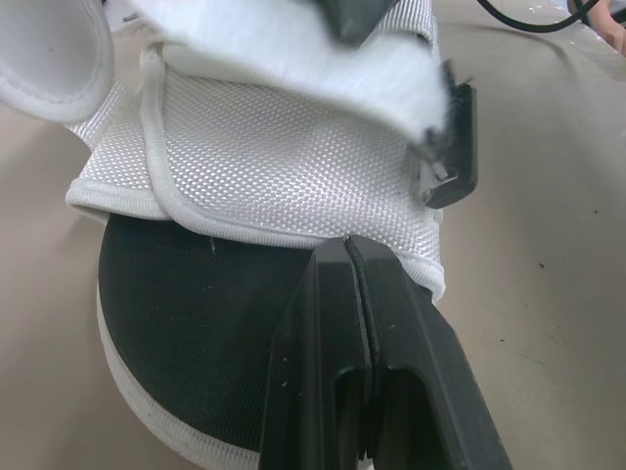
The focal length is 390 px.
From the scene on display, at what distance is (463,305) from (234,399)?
3.25 inches

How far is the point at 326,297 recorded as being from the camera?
0.066m

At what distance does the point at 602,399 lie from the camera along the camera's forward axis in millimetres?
107

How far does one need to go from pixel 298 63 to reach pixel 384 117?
0.068 ft

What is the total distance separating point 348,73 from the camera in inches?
3.08

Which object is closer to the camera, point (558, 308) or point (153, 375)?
point (153, 375)

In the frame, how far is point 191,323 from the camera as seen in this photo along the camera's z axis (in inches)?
3.73

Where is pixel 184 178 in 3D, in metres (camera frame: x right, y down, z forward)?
(-0.036, -0.015, 0.105)

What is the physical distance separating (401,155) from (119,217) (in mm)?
83

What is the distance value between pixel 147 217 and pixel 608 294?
0.153 meters

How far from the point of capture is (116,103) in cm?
12.1

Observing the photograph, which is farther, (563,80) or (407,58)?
(563,80)

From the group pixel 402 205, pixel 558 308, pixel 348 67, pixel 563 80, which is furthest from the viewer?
pixel 563 80

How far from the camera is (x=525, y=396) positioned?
10.7 centimetres

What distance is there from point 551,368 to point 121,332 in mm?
121

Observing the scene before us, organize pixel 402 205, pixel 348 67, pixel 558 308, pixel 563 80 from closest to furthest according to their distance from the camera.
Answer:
1. pixel 348 67
2. pixel 402 205
3. pixel 558 308
4. pixel 563 80

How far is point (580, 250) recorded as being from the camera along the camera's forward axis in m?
0.147

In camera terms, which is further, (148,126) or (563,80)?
(563,80)

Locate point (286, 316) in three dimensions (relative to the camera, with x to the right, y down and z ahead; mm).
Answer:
(-5, 15, 69)

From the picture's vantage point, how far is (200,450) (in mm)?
82

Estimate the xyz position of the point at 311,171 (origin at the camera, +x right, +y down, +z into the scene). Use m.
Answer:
(-0.001, -0.017, 0.103)

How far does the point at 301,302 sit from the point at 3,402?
0.102 metres

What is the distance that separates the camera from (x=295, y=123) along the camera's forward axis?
0.108 meters
